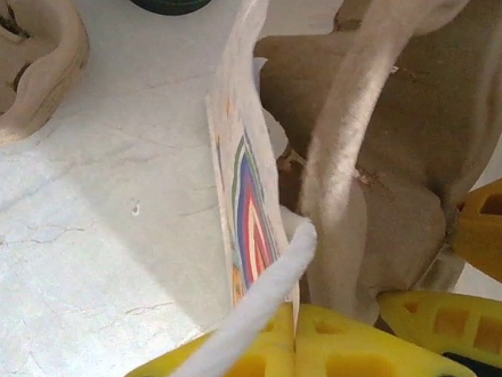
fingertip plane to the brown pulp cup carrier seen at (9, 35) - 223 millimetres
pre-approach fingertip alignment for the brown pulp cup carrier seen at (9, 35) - left: 181 millimetres, up: 19 millimetres
